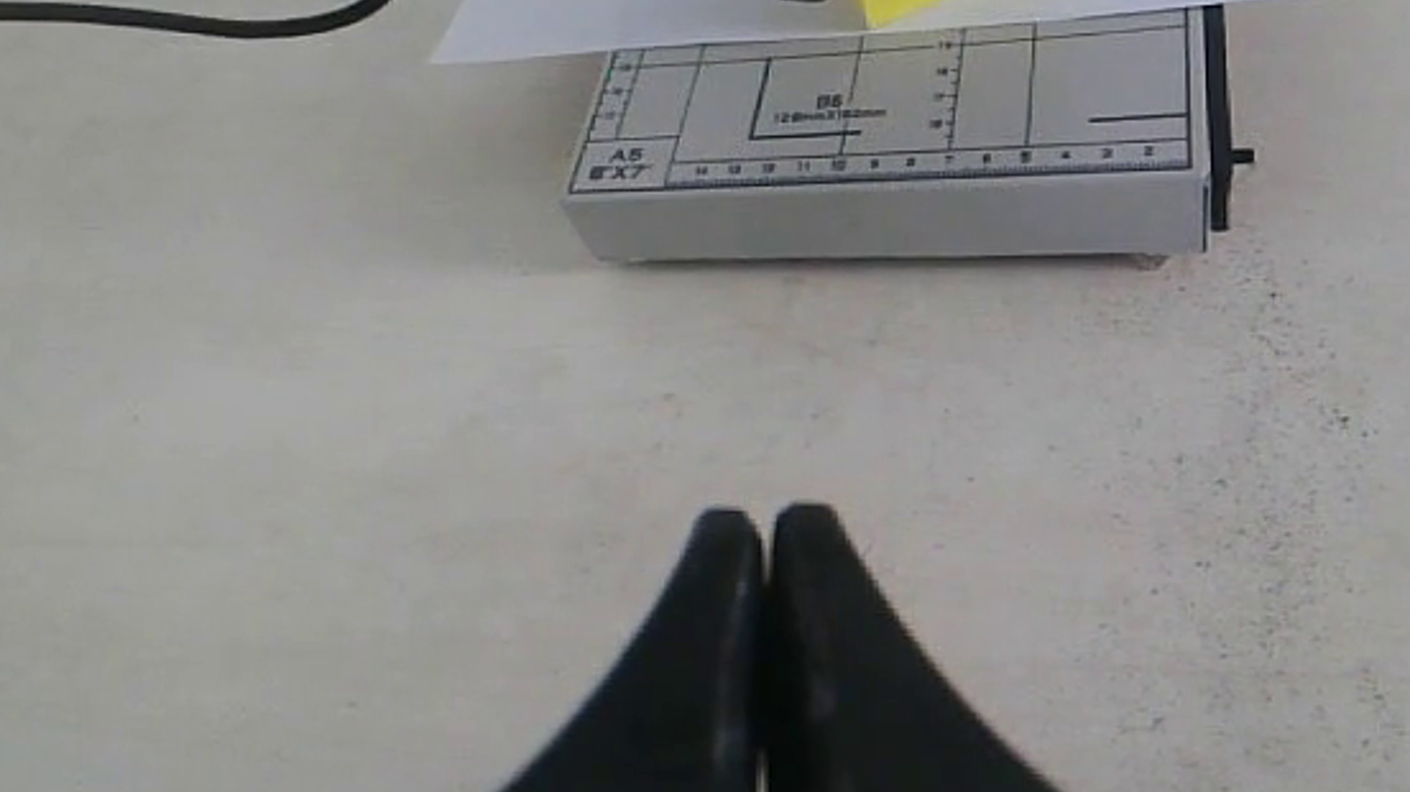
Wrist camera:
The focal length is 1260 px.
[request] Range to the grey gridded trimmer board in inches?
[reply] ~13.1 in
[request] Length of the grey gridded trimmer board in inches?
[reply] ~6.9 in
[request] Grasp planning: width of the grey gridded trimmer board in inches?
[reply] ~2.6 in
